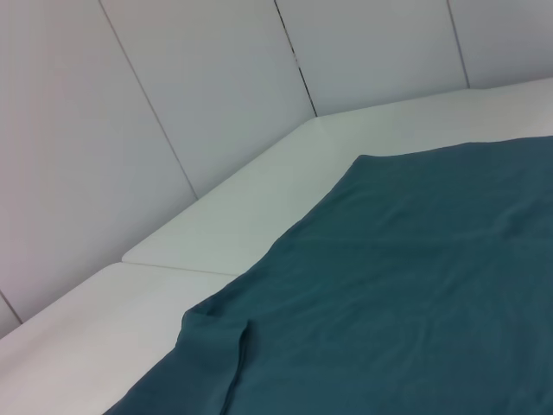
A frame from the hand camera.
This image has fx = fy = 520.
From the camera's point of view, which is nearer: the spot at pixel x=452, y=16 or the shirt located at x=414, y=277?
shirt located at x=414, y=277
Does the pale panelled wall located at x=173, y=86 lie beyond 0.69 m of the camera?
yes
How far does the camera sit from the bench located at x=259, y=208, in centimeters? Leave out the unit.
86.1
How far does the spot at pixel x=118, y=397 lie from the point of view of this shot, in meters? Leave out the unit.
0.532
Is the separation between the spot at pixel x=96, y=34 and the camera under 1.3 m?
yes
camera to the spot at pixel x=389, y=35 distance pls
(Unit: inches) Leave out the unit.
41.1
